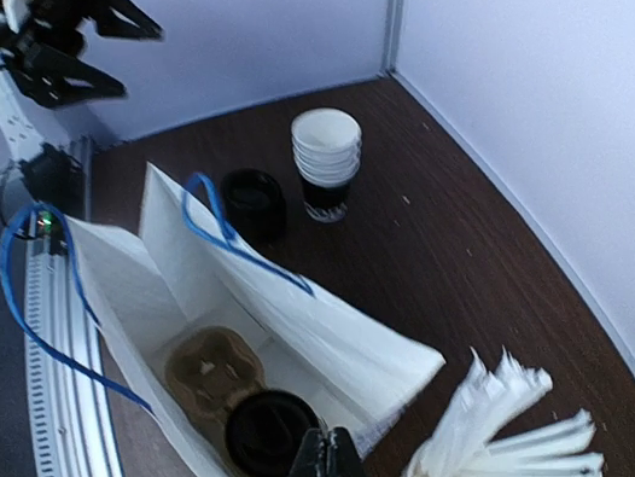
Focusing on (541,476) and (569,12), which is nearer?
(541,476)

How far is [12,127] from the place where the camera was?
0.49m

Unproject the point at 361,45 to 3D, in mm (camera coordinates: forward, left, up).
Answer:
(878, -102, 449)

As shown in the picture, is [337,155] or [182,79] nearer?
[337,155]

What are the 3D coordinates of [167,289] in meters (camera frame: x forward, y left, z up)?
(0.379, 0.146, -0.050)

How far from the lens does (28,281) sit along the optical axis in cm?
56.5

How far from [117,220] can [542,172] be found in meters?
0.72

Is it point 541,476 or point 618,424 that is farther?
point 618,424

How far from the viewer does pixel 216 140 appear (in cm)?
76.1

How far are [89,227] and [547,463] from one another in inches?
17.12

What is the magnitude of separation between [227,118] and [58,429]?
2.117ft

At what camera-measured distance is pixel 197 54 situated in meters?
0.73

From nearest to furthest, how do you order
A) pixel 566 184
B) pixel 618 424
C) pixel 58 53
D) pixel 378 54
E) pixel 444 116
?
1. pixel 58 53
2. pixel 618 424
3. pixel 566 184
4. pixel 444 116
5. pixel 378 54

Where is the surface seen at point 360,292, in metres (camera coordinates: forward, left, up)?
(0.568, -0.060, -0.076)

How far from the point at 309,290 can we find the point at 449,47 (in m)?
0.67

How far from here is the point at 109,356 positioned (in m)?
0.50

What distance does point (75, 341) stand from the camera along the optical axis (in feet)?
1.67

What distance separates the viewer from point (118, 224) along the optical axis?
0.64 meters

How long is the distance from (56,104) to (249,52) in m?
0.59

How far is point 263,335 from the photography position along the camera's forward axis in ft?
1.72

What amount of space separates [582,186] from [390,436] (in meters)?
0.45

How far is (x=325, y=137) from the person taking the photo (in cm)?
53.8

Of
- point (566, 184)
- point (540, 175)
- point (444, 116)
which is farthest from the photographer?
point (444, 116)
